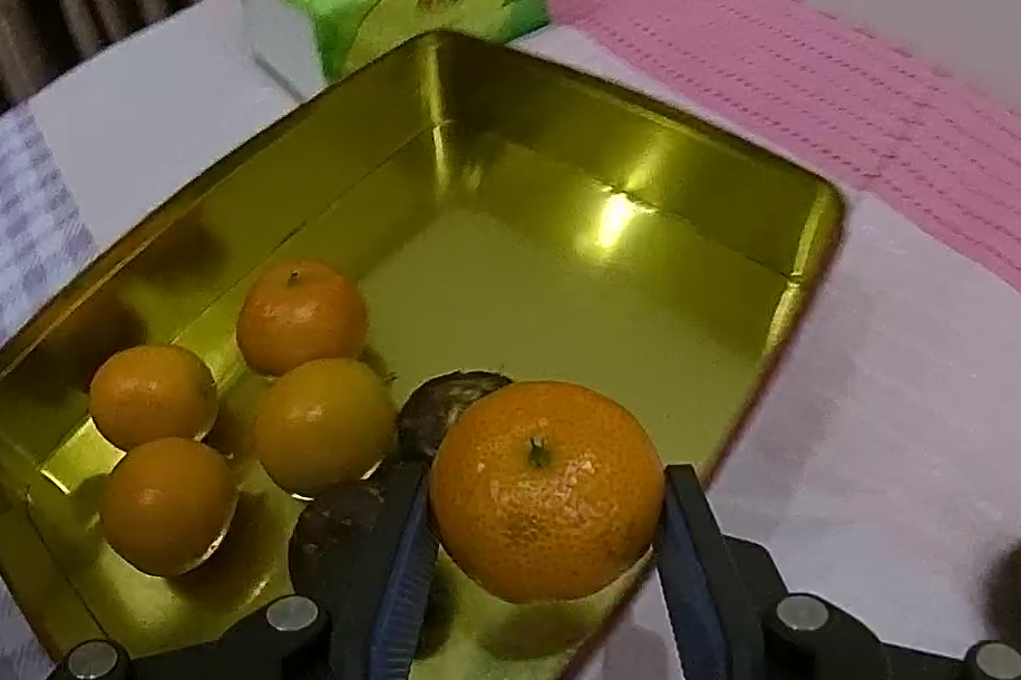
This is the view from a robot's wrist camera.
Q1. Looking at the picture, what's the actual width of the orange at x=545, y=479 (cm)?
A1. 3.7

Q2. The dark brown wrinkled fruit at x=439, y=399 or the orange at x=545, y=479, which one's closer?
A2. orange

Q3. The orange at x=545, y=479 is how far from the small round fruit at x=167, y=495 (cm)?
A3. 11.3

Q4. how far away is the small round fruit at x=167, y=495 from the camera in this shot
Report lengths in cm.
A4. 15.4

